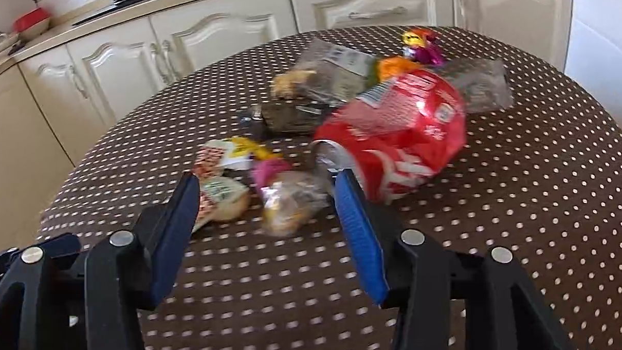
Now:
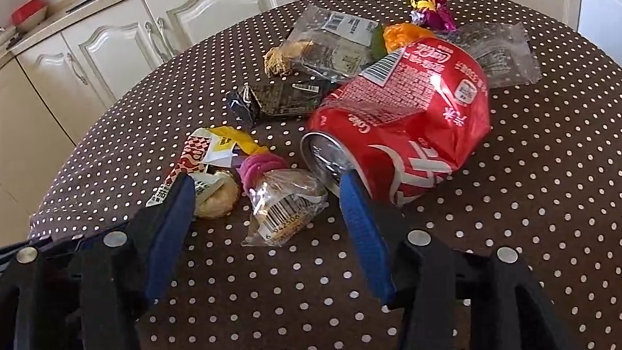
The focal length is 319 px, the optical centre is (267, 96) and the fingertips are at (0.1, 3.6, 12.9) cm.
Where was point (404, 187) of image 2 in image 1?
[392, 185]
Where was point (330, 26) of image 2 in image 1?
[332, 57]
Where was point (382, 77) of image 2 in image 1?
[376, 100]
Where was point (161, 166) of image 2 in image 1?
[176, 171]
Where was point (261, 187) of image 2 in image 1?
[272, 186]
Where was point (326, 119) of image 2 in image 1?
[330, 130]
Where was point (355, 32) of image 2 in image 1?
[354, 63]
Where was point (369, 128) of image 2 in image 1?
[366, 137]
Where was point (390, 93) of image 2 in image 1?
[382, 113]
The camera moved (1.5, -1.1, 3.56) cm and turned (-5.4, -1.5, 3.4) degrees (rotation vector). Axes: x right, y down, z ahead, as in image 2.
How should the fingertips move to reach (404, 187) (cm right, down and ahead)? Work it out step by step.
In image 1: (392, 185)
Lens distortion: large, but it has little effect on this depth
Corrected for the turn = (392, 185) rotated by (5.4, 1.5, -3.4) degrees = (403, 146)
Disparity in y = 146 − 187 = -41 px
Pixels from centre = 146 − 96 = 50 px
Depth = (focal length × move down − pixels from centre × move ahead) / disparity = (319 × (-1.1) − 50 × 3.56) / (-41) = (-350.9 − 178) / (-41) = -528.9 / (-41) = 12.9 cm
Right of the camera ≈ 6.1 cm
Down from the camera ≈ 4.1 cm
Offset = (right, down, depth) − fingertips = (6.1, 4.1, 12.9) − (0.1, 3.6, 12.9) = (6.0, 0.5, 0.0) cm
Between the fingers? no
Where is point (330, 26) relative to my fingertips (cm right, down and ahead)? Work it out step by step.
In image 1: (332, 57)
Lens distortion: small
Corrected for the turn = (332, 57) rotated by (5.4, 1.5, -3.4) degrees = (339, 22)
Disparity in x = 339 − 330 = 9 px, too small to triangulate
Depth by eye ≈ 28.4 cm
Right of the camera ≈ 5.7 cm
Down from the camera ≈ -6.4 cm
Offset = (right, down, depth) − fingertips = (5.7, -6.4, 28.4) − (0.1, 3.6, 12.9) = (5.6, -10.0, 15.5) cm
Between the fingers? no
